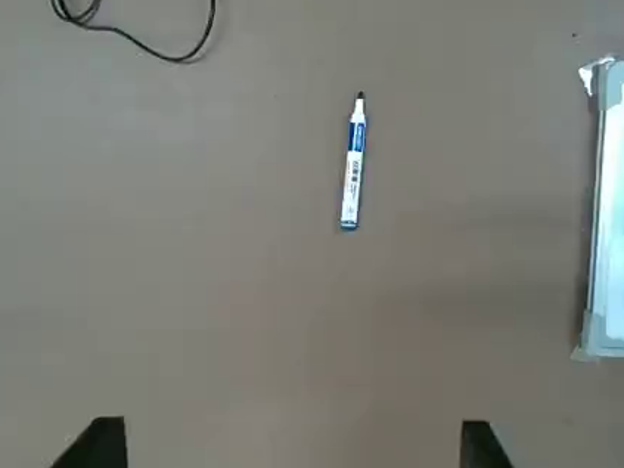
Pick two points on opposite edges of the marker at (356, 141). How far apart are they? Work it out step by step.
True size ≈ 13.6 cm
Opposite edges: (348, 228), (361, 91)
Size in pixels = √((361 - 348)² + (228 - 91)²) = 138 px
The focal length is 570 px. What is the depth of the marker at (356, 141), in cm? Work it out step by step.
Distance = focal length × true size / size in pixels = 570 × 13.6 / 138 = 56.2 cm
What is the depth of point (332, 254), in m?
0.593
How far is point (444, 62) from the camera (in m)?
0.561
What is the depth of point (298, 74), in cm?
56.8
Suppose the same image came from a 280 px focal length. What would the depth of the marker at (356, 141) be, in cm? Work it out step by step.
Distance = focal length × true size / size in pixels = 280 × 13.6 / 138 = 27.6 cm
